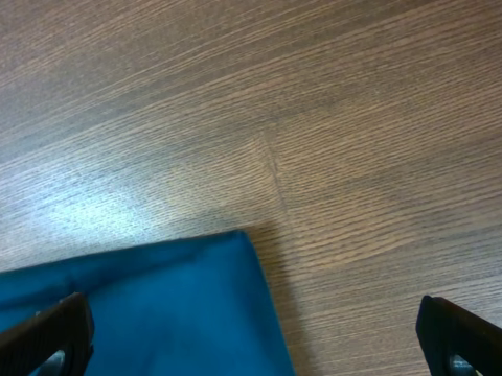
### From the fingertips, how would one move along the gripper's axes to arrive at the blue fabric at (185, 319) in millimetres? Answer in JSON. Count right and up and forward as positive.
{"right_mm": -52, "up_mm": -105, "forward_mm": 98}

